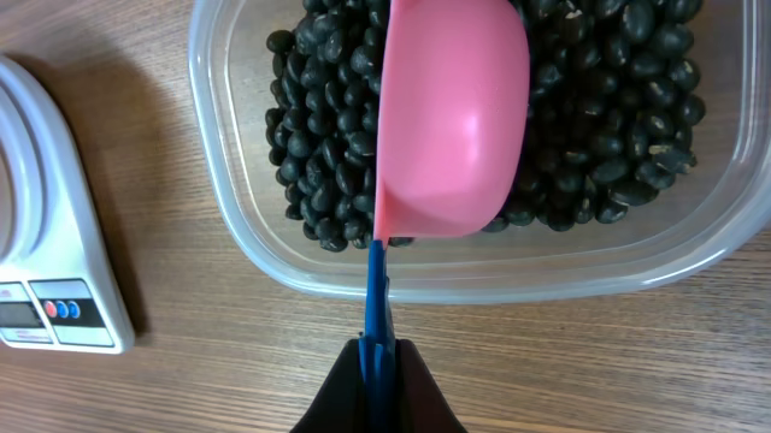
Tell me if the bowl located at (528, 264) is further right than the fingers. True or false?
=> true
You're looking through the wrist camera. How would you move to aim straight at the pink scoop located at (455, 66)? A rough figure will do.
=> right: 2 centimeters, up: 6 centimeters
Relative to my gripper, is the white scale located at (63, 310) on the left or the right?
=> left
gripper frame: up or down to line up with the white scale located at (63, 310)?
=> down
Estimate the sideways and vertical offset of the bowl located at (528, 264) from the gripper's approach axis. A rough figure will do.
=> right: 7 centimeters, down: 2 centimeters
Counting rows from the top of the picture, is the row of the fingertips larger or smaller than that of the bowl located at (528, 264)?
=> larger
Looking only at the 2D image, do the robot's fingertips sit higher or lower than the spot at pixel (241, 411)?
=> higher
